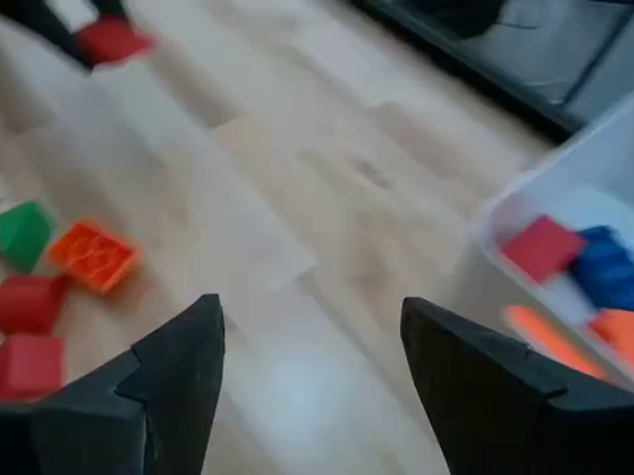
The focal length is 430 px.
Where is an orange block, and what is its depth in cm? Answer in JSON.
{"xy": [90, 252], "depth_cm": 26.0}
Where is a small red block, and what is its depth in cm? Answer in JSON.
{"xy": [542, 250], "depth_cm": 25.9}
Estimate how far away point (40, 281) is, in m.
0.25
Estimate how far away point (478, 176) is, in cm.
33.0
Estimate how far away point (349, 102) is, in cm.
37.5
